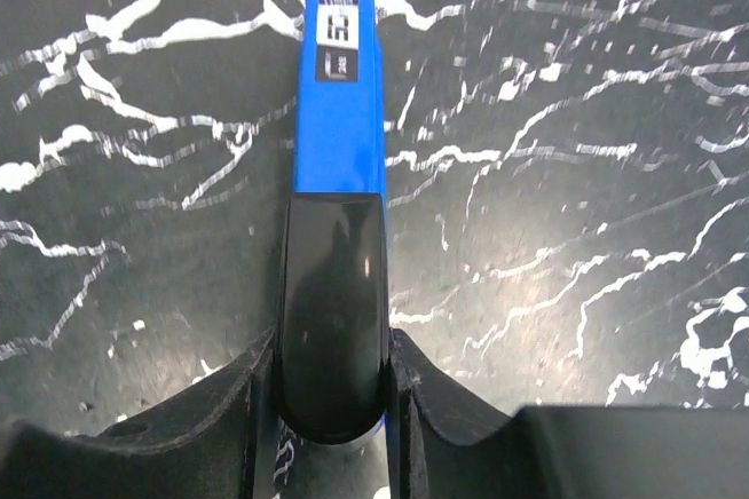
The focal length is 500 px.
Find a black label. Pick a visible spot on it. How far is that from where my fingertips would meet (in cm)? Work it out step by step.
Where the fingertips would meet: pixel (333, 338), depth ≈ 14.9 cm
Black label: pixel (336, 69), depth ≈ 15.2 cm
Ahead = object depth − fingertip depth = 15.2 − 14.9 = 0.3 cm
Right of the fingertips ≈ 0.1 cm
Down from the fingertips ≈ -8.2 cm
Straight-line distance = √(ahead² + right² + down²) = √(0.3² + 0.1² + (-8.2)²) = 8.2 cm
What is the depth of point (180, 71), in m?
0.190
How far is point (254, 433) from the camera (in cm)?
10.4
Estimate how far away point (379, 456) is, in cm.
18.4
